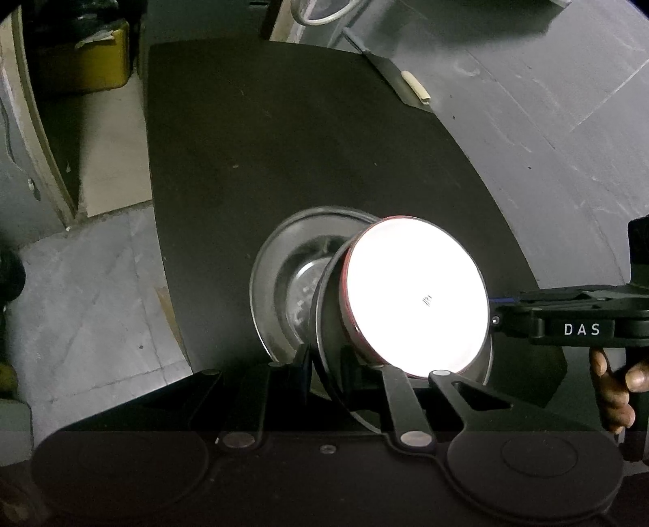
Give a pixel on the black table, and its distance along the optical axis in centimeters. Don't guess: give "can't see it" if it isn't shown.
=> (284, 142), 32.2 cm
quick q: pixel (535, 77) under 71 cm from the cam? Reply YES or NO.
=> YES
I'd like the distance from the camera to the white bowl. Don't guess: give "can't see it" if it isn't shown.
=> 14.1 cm
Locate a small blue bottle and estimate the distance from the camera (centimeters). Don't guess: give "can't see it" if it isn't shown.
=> can't see it
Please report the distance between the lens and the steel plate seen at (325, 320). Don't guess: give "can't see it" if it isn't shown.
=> 14.3 cm
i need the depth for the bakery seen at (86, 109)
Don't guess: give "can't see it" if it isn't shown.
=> can't see it
